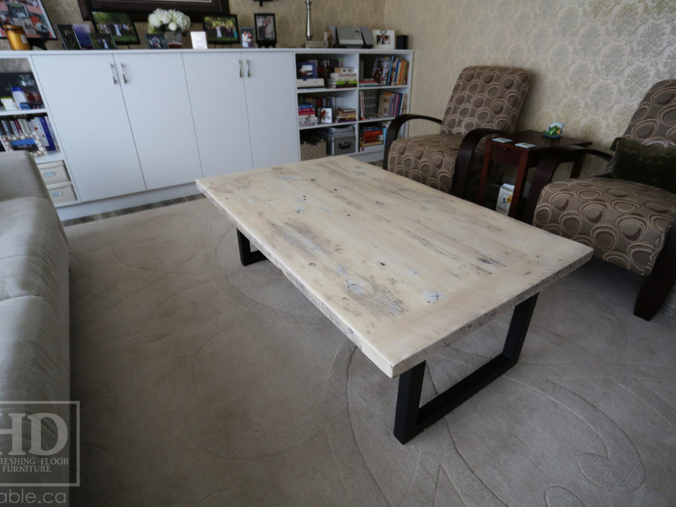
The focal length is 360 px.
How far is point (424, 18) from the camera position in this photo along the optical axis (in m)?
3.18

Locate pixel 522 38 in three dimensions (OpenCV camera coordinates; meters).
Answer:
(1.30, -1.51, 2.52)

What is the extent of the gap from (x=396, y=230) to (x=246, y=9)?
2.69 metres

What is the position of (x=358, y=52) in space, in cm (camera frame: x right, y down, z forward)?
(18, -173, 312)

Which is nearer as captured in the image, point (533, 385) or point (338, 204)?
point (533, 385)

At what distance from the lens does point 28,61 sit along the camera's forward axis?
2320 millimetres

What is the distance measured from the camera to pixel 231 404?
119cm

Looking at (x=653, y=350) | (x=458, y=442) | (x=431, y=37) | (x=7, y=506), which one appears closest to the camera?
(x=7, y=506)

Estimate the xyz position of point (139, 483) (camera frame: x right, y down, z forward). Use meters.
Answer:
(-0.52, 0.61, 0.98)

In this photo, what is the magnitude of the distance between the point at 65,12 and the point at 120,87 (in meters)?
0.60

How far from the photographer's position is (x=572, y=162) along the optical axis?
93.5 inches

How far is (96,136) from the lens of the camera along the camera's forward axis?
8.04 feet

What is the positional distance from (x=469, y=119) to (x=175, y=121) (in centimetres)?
214

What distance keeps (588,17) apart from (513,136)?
0.81 m

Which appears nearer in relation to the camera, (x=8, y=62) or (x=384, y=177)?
(x=384, y=177)

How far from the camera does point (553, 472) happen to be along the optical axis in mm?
964

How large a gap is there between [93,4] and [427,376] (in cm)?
304

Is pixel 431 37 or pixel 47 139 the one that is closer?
pixel 47 139

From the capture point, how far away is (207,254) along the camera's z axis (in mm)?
2070

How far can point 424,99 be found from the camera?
3436mm

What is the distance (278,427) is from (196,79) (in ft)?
8.03

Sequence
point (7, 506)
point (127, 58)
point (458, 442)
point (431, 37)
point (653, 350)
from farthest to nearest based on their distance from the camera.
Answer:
point (431, 37)
point (127, 58)
point (653, 350)
point (458, 442)
point (7, 506)

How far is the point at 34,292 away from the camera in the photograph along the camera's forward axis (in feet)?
3.52
